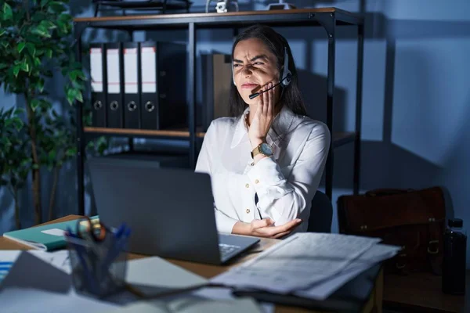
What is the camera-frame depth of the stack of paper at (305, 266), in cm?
97.0
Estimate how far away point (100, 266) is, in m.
0.882
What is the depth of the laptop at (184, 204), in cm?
106.1
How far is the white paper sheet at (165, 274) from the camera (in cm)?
97.9
